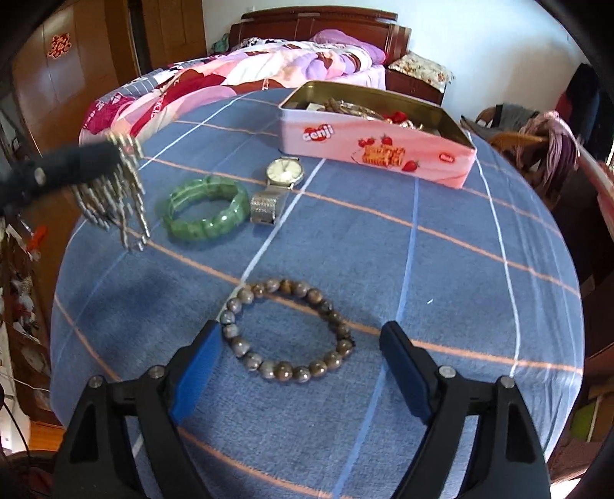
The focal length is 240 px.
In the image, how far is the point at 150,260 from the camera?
0.138 meters

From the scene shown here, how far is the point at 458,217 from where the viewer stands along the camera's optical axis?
169mm

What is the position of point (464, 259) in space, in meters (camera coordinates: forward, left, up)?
(0.143, -0.122, 0.002)

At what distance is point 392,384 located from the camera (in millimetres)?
99

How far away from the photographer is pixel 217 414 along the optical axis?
0.290 ft

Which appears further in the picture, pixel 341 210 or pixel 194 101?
pixel 194 101

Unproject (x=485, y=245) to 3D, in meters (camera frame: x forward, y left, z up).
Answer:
(0.150, -0.154, 0.013)

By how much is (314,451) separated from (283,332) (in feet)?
0.205

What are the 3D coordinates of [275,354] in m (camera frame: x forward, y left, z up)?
(0.110, 0.012, -0.046)

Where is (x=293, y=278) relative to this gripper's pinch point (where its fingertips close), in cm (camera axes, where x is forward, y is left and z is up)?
(0.6, 0.5, 2.7)

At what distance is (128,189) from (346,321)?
0.131 m

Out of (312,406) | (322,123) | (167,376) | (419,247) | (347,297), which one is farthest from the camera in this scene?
(322,123)

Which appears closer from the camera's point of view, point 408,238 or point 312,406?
point 312,406

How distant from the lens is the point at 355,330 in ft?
0.385

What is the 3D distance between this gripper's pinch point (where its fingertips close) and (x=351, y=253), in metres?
0.055

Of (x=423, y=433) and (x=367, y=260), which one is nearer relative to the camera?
(x=423, y=433)

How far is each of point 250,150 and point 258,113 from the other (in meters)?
0.105

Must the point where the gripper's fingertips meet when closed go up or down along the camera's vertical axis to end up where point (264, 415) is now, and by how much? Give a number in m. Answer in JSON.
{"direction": "down", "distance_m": 0.034}

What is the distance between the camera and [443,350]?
106 millimetres

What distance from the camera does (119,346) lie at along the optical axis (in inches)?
3.91

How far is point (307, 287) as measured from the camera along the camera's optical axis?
0.128 metres

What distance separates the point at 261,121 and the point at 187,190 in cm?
16.1

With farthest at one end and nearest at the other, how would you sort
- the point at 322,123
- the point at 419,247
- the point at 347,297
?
1. the point at 322,123
2. the point at 419,247
3. the point at 347,297

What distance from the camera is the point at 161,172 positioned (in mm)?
199

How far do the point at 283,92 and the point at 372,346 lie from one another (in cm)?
38.8

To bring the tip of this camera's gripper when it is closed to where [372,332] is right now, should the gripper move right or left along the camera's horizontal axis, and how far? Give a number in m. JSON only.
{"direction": "right", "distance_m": 0.037}

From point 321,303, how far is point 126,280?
5.00 inches
